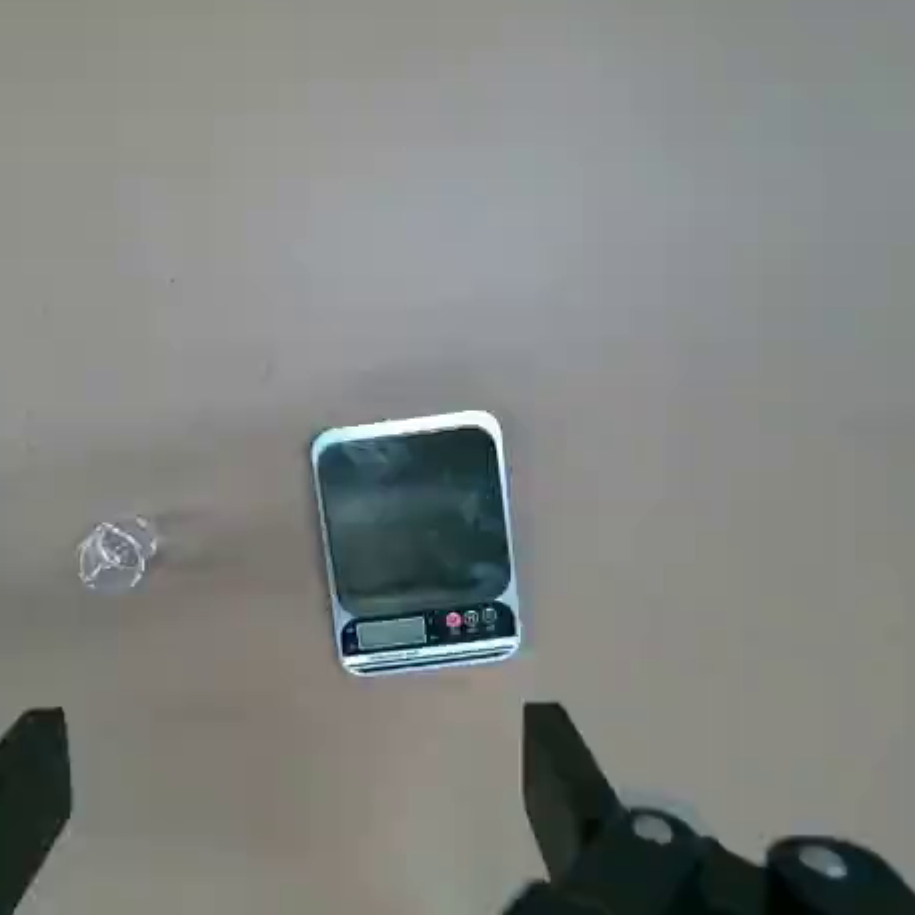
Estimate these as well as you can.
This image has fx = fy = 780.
Prompt: For a two-finger grasp, how wide is the small measuring cup?
A: 61mm B: 32mm
Response: A: 61mm

Prompt: Check whether the scale measures more than 67mm from side to side.
A: Yes B: No
Response: A: Yes

